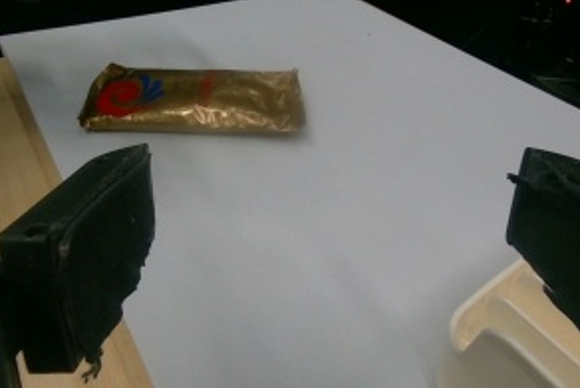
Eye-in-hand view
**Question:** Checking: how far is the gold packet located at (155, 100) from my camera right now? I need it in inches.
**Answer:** around 15.2 in

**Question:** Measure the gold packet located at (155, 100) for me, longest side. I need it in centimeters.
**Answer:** around 19.5 cm

